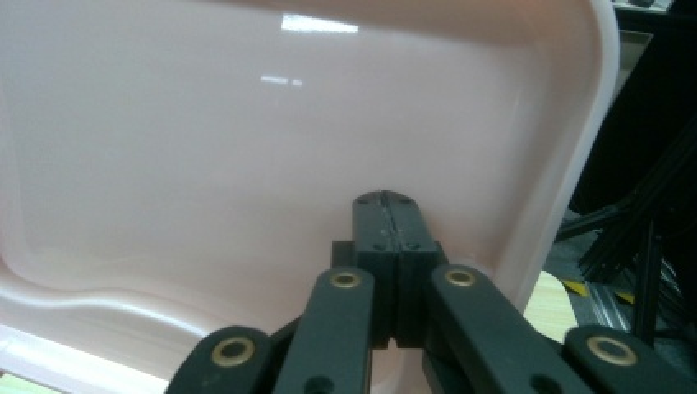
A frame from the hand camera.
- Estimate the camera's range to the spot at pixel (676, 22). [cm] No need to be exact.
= 80
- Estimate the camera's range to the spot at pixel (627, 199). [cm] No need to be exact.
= 102
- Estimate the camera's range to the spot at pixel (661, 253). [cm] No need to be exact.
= 97
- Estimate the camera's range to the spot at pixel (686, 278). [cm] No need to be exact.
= 99
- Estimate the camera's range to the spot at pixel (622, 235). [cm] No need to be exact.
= 103
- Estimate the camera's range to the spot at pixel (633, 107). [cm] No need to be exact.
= 94
